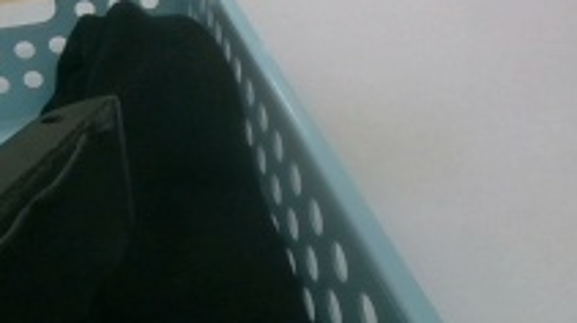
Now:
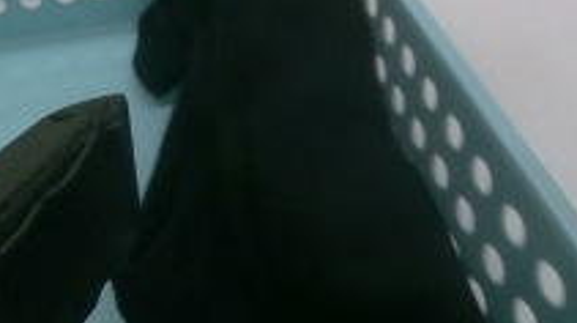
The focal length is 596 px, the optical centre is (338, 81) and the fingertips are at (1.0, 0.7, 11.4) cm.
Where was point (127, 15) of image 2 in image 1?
[29, 108]
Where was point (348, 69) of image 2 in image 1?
[212, 134]
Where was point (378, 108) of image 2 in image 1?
[249, 171]
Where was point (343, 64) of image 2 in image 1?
[207, 129]
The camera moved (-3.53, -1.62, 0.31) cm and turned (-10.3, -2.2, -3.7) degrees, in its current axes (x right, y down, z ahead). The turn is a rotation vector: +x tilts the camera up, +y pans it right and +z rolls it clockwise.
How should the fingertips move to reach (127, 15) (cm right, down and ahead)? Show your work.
Same point in image 1: (29, 108)
Lens distortion: small
With the camera's turn undone = (29, 108) rotated by (10.3, 2.2, 3.7) degrees = (57, -18)
Shift in x = 57 - 127 = -70 px
Pixels from centre = 57 - 338 = -281 px
Depth = (focal length · move right - pixels from centre · move ahead) / shift = (596 · (-3.53) - (-281) · 0.31) / (-70) = (-2103.88 - (-87.11)) / (-70) = -2016.77 / (-70) = 28.8 cm
Right of the camera = (x - centre x) · depth / focal length = (127 - 338) · 28.8 / 596 = -10.2 cm
Down from the camera = (y - centre y) · depth / focal length = (15 - 81) · 28.8 / 596 = -3.2 cm
Offset = (right, down, depth) - fingertips = (-10.2, -3.2, 28.8) - (1.0, 0.7, 11.4) = (-11.2, -3.9, 17.4) cm
Between the fingers? no
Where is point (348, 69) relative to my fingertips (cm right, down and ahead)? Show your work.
Same point in image 1: (212, 134)
Lens distortion: small
With the camera's turn undone = (212, 134) rotated by (10.3, 2.2, 3.7) degrees = (236, 19)
Shift in x = 236 - 348 = -112 px
Pixels from centre = 236 - 338 = -102 px
Depth = (focal length · move right - pixels from centre · move ahead) / shift = (596 · (-3.53) - (-102) · 0.31) / (-112) = (-2103.88 - (-31.62)) / (-112) = -2072.26 / (-112) = 18.5 cm
Right of the camera = (x - centre x) · depth / focal length = (348 - 338) · 18.5 / 596 = 0.3 cm
Down from the camera = (y - centre y) · depth / focal length = (69 - 81) · 18.5 / 596 = -0.4 cm
Offset = (right, down, depth) - fingertips = (0.3, -0.4, 18.5) - (1.0, 0.7, 11.4) = (-0.7, -1.1, 7.1) cm
Between the fingers? no
